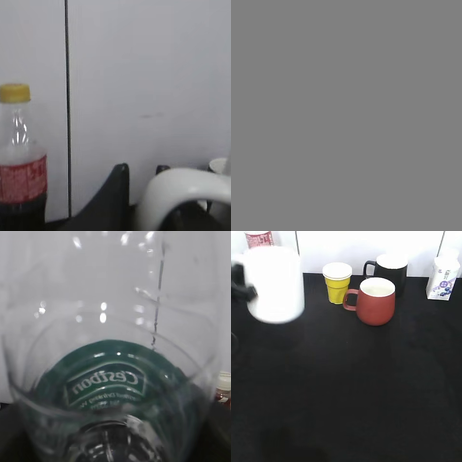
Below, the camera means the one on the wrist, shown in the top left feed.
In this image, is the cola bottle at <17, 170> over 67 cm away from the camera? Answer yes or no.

No.

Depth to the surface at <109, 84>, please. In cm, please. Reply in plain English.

The range from the camera to the surface at <109, 84> is 50 cm.

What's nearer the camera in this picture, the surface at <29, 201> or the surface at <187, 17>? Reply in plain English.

Comparing how far the surface at <29, 201> and the surface at <187, 17> are from the camera, the nearer is the surface at <29, 201>.

